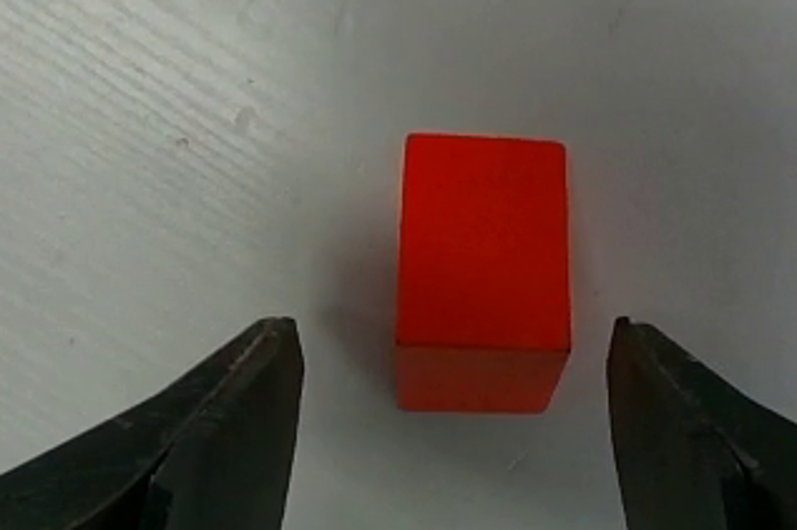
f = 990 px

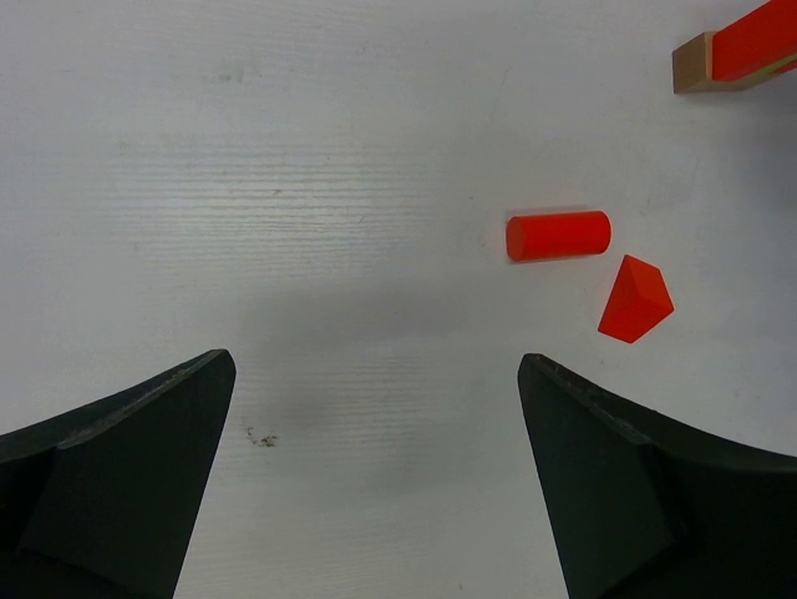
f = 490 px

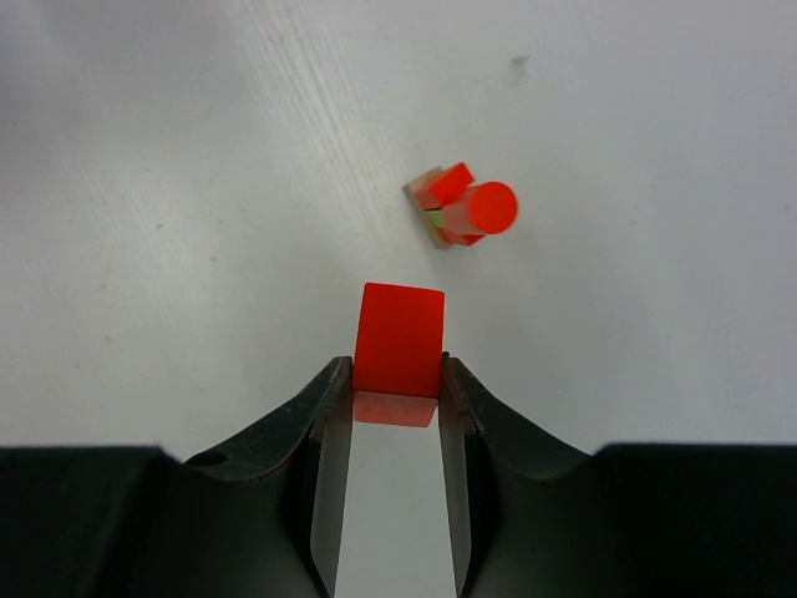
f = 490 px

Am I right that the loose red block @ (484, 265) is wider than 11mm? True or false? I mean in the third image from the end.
True.
